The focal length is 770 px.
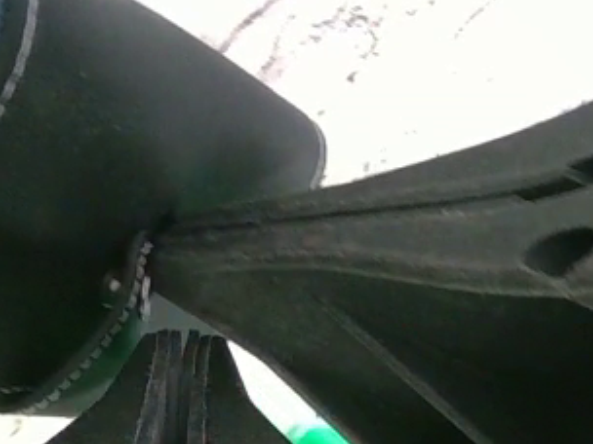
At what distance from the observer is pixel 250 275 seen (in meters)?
0.135

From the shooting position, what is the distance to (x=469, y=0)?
0.261 metres

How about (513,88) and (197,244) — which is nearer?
(197,244)

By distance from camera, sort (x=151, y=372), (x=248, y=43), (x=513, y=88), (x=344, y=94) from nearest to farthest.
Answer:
1. (x=151, y=372)
2. (x=248, y=43)
3. (x=344, y=94)
4. (x=513, y=88)

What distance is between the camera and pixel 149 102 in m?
0.125

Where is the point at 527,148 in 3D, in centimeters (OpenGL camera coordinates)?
(3.5, 1.1, -12.1)

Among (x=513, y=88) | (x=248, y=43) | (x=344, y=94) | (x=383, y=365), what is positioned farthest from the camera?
(x=513, y=88)

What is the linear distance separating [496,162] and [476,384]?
3.6 centimetres

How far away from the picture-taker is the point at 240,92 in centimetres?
15.1

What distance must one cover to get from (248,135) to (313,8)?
0.162ft

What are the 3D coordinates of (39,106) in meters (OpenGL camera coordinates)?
(-0.036, 0.016, -0.104)

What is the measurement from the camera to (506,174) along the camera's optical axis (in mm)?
118

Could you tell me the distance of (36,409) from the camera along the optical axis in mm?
137

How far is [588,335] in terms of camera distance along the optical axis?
11.4cm

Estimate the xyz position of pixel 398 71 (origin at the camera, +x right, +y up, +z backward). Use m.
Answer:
(0.031, 0.047, -0.244)

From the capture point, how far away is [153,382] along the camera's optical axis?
10.8 centimetres

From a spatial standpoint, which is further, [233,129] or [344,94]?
[344,94]

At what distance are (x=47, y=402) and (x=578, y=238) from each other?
94 mm

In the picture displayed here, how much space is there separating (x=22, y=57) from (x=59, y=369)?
6.4 centimetres

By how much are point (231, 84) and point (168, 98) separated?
0.021 metres

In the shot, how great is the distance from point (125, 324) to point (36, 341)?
18 mm

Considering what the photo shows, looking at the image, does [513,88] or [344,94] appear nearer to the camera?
[344,94]

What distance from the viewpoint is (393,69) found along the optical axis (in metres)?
0.239
